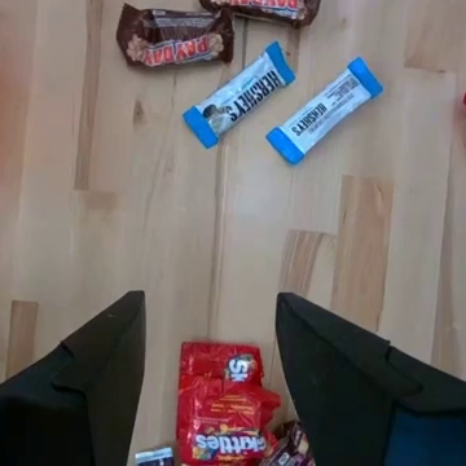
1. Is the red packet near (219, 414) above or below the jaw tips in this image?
Below.
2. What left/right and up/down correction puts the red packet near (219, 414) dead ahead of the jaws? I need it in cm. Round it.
Right: 2 cm, down: 18 cm.
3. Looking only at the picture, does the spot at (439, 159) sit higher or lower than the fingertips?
Higher.
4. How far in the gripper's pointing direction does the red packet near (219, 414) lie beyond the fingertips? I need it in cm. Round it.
16 cm.
